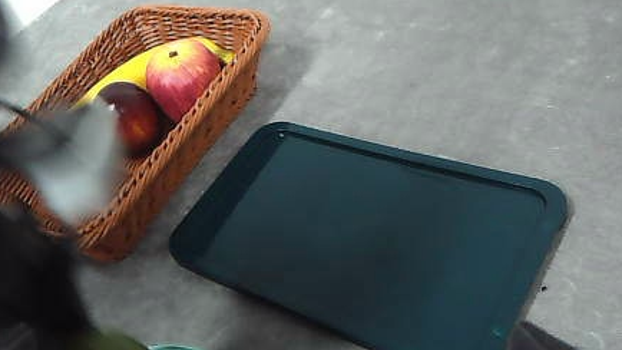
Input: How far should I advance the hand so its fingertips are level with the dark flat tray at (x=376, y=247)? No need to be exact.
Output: Along the tool axis, the dark flat tray at (x=376, y=247) sits beyond the tool tip by 12 inches.
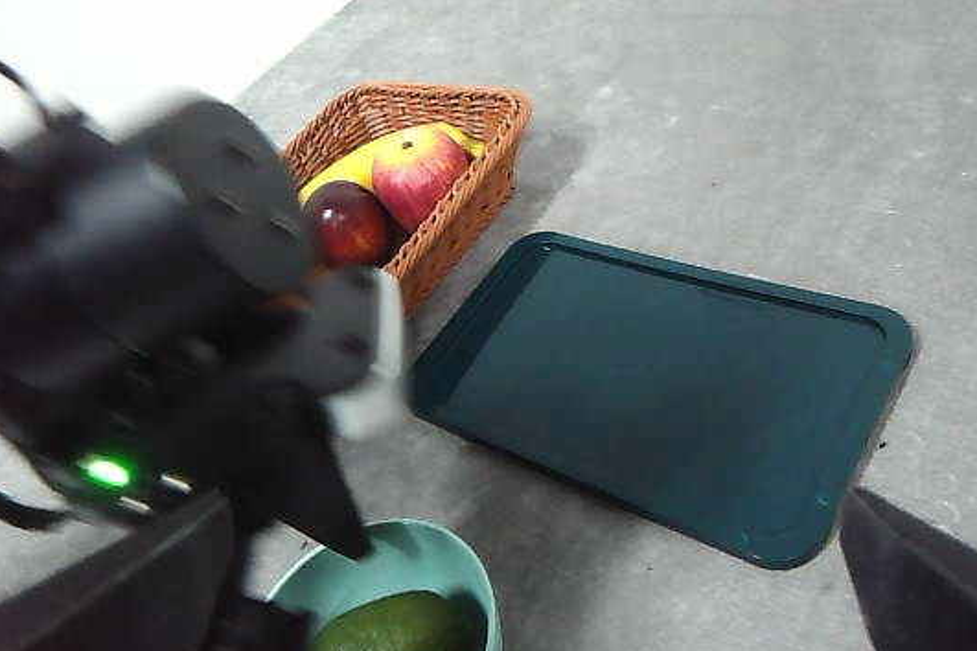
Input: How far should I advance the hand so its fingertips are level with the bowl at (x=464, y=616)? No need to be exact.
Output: Along the tool axis, the bowl at (x=464, y=616) sits beyond the tool tip by 8 inches.
